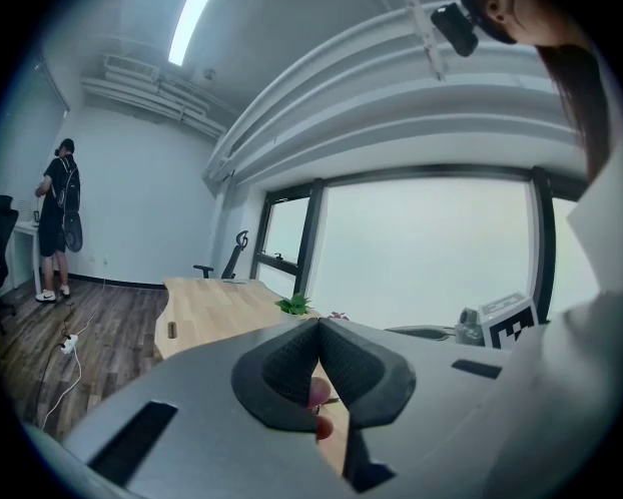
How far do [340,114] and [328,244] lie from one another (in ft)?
3.317

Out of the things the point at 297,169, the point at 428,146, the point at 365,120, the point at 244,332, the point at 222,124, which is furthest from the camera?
the point at 222,124

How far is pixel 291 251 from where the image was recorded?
1.593m

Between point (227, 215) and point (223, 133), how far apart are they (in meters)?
1.345

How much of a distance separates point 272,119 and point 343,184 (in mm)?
792

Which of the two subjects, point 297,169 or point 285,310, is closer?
point 285,310

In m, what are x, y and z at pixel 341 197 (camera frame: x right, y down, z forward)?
(0.262, -0.460, 1.288)

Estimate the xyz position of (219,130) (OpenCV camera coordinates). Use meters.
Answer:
(-1.477, -1.898, 1.829)

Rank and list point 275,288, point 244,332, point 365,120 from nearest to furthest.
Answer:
point 244,332 → point 365,120 → point 275,288

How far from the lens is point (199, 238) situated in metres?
2.288

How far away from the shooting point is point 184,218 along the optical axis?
205.8 cm

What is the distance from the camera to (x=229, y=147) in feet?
4.278

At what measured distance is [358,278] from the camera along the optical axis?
110.6cm

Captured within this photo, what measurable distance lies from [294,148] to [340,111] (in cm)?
57.1

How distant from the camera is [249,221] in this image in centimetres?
184.9

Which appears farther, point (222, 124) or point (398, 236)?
point (222, 124)

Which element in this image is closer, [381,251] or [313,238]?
[381,251]

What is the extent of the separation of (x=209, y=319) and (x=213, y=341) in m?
0.157

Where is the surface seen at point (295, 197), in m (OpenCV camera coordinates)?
(-0.169, -0.561, 1.585)

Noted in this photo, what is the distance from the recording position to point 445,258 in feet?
2.436

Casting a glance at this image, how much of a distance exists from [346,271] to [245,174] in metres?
1.905

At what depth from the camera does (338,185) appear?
1.319 meters

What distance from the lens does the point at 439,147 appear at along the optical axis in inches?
23.12
